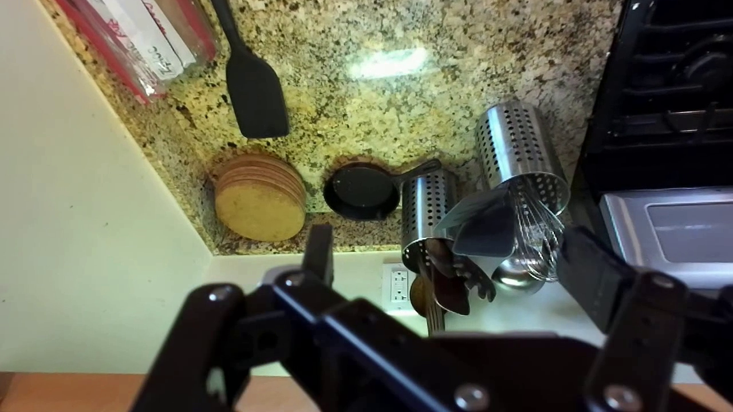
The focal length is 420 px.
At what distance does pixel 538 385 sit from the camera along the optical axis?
0.269 ft

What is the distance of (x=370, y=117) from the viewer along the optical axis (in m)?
0.768

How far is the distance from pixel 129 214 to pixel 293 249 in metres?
0.331

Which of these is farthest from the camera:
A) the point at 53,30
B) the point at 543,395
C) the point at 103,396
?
the point at 53,30

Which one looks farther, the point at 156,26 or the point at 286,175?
the point at 286,175

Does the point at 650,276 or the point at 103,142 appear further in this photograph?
the point at 103,142

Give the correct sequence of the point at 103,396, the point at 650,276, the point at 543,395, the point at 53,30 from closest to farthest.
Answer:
1. the point at 543,395
2. the point at 650,276
3. the point at 103,396
4. the point at 53,30

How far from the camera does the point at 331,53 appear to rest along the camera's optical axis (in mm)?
680

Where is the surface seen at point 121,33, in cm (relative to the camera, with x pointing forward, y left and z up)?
(58.6, 34.6, 24.2)

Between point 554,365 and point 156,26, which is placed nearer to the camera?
point 554,365

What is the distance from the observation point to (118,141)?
677mm

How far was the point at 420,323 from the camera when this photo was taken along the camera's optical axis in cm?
75.0

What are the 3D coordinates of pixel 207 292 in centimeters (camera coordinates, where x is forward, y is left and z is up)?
(10.6, 4.1, -2.2)

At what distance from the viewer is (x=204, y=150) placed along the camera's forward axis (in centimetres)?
85.9

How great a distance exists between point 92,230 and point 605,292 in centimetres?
68.5

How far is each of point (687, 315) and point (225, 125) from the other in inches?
31.70

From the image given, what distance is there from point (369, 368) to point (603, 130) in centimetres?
77.5

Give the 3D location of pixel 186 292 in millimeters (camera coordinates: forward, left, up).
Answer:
(850, 369, -173)

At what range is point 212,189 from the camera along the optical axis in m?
0.921

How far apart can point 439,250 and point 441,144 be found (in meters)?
0.223

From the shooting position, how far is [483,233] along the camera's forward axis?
0.579 meters

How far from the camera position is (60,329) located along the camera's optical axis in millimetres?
559

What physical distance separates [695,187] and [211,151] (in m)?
0.868
